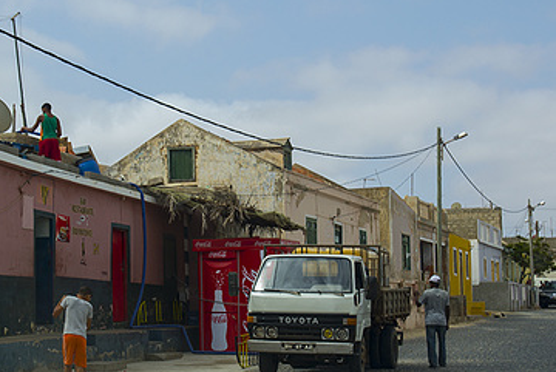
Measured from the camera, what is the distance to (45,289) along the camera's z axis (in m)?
19.2

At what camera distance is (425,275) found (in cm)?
4609

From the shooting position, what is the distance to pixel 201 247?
22757mm

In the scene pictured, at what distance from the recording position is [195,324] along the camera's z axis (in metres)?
25.9

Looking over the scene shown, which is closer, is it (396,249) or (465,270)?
(396,249)

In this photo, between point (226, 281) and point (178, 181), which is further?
point (178, 181)

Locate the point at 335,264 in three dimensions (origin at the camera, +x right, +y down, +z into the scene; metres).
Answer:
(1.03, 1.40, 17.09)

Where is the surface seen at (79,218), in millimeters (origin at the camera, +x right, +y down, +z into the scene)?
(-4266, 698, 20539)

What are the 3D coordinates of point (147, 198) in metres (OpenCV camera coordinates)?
(-3.27, 0.31, 23.93)

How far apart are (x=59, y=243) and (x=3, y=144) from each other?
2.61 m

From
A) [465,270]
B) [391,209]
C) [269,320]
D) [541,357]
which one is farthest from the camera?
[465,270]

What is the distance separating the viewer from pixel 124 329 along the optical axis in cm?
2203

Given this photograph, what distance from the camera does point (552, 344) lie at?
25.4m

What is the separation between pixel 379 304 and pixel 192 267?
9.63m

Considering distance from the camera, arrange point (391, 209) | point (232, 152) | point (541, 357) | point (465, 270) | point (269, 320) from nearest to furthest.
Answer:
1. point (269, 320)
2. point (541, 357)
3. point (232, 152)
4. point (391, 209)
5. point (465, 270)

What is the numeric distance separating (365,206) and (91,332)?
20709 mm

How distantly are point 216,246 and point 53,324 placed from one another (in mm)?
4775

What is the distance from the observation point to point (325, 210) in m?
34.9

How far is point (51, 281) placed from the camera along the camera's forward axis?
19.3 m

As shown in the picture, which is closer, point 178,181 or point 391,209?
point 178,181

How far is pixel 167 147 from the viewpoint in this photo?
34.3 meters

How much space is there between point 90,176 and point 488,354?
1015cm

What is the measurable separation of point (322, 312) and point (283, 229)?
11374 millimetres
